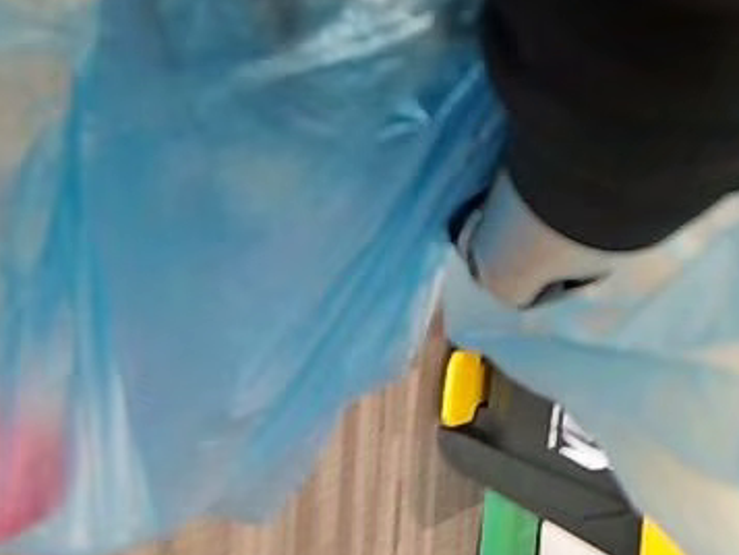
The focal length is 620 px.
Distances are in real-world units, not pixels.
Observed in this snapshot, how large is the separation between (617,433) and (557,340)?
0.050m

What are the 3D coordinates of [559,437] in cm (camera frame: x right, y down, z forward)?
(26.1, 21.5, 84.0)

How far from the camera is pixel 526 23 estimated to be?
0.057 metres

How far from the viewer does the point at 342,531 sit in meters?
0.935

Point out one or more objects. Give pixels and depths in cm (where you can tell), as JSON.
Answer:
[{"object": "bag", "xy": [150, 274]}, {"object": "trash can", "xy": [557, 454], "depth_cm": 84.4}]

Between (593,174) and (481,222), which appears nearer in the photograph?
(593,174)

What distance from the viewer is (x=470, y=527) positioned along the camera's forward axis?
3.861ft

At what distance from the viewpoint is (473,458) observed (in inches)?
38.00

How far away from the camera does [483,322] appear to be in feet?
0.443

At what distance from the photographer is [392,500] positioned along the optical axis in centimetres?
100.1

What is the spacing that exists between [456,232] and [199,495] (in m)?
0.114

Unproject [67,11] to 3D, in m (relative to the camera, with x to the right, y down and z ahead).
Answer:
(-0.057, -0.051, 0.121)

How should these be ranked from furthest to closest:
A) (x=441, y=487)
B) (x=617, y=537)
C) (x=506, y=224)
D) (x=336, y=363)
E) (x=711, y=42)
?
(x=441, y=487) > (x=617, y=537) > (x=336, y=363) > (x=506, y=224) > (x=711, y=42)

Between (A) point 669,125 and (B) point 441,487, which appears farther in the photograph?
(B) point 441,487

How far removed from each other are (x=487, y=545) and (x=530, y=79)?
1.231 metres

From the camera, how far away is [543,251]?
88mm

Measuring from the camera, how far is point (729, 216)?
10.2 cm
